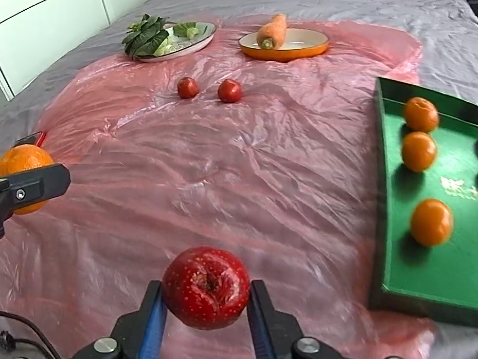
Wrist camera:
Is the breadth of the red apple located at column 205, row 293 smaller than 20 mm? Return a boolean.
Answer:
False
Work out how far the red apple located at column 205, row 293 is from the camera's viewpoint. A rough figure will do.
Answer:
97 mm.
